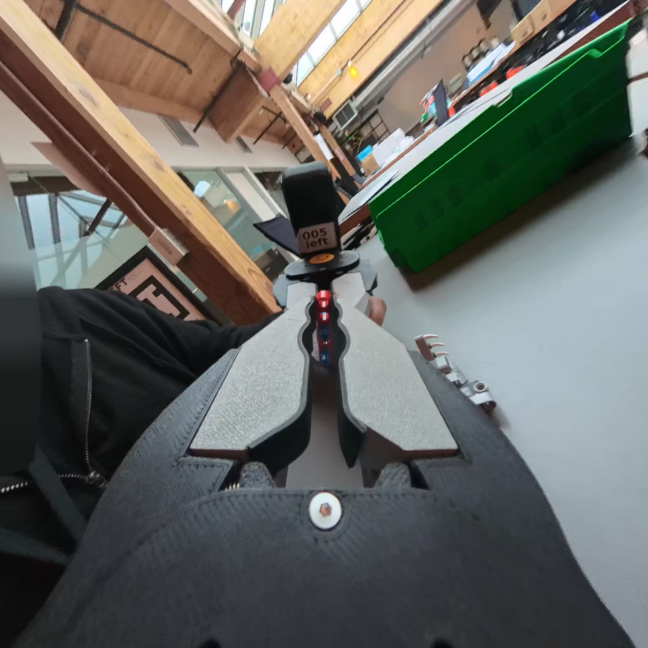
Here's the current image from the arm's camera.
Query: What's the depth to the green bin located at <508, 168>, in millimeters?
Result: 318 millimeters
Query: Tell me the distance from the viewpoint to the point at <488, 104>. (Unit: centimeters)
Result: 77.0 centimeters
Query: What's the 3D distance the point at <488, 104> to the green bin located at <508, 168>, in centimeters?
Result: 68.0 centimeters
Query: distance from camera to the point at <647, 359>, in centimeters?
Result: 13.6 centimeters
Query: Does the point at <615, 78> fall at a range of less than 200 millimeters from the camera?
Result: No
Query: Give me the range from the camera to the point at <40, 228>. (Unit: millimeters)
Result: 2648 millimeters
